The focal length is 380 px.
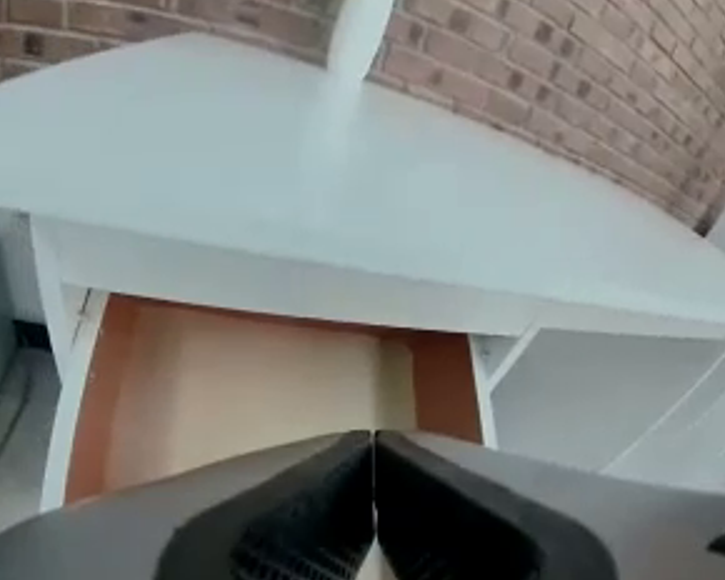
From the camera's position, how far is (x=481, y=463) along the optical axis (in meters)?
0.088

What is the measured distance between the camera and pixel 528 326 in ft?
0.865

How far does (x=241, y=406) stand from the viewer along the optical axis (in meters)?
0.307

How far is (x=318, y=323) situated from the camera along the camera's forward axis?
35.7 centimetres

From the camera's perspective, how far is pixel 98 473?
227 mm

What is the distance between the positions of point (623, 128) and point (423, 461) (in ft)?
3.551

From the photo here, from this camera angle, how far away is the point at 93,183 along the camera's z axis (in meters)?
0.091

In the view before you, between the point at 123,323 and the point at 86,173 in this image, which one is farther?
the point at 123,323

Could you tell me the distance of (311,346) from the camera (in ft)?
1.153

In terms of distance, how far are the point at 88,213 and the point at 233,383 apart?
24.9 centimetres

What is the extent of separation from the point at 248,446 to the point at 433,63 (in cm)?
67.4

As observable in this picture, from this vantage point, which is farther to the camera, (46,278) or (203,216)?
(46,278)

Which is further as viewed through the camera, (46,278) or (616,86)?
(616,86)

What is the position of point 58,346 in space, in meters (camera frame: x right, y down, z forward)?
(-0.176, 0.036, 0.188)

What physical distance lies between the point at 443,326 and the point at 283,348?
16.4 centimetres

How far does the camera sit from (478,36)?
1.964 ft

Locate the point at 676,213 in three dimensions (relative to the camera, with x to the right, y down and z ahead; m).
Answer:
(1.126, -0.249, 1.096)

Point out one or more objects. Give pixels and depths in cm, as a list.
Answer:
- drawer [243,396]: 31.1 cm
